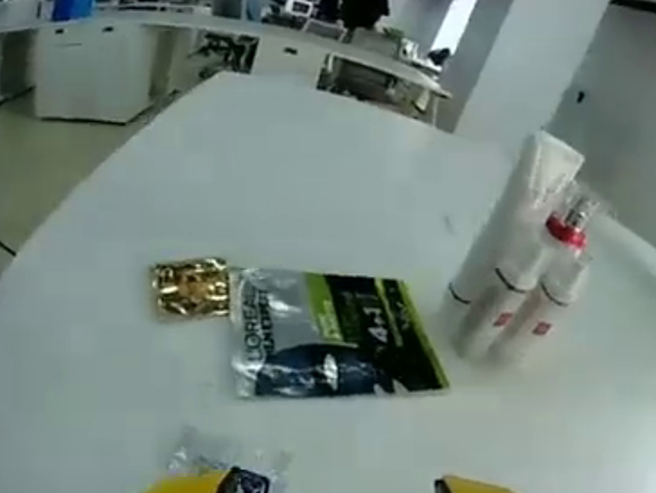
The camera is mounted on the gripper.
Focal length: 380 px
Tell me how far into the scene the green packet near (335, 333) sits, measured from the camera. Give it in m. about 0.276 m
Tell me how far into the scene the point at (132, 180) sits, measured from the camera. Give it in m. about 0.374 m
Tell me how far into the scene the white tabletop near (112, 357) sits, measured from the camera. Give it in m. about 0.207 m
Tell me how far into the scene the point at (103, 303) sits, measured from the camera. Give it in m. about 0.238 m
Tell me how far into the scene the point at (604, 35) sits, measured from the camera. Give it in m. about 2.459 m
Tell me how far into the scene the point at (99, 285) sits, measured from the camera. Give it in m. about 0.250 m
